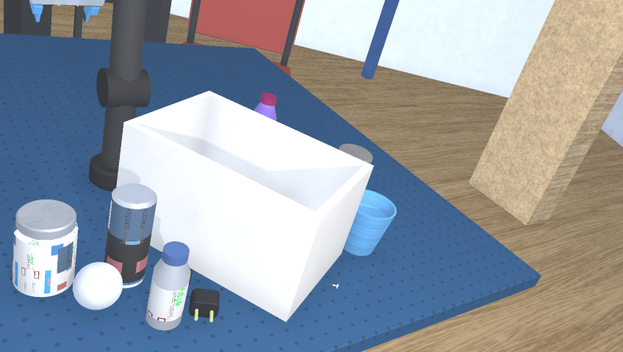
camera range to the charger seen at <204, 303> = 69.7 cm.
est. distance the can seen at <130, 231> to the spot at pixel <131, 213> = 2.6 cm.
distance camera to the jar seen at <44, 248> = 62.6 cm.
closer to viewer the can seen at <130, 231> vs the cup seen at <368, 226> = The can.
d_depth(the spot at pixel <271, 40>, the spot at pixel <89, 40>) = 79.0 cm.
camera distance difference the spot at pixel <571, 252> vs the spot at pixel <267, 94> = 147.7 cm.
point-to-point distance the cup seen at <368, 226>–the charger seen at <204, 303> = 29.9 cm.
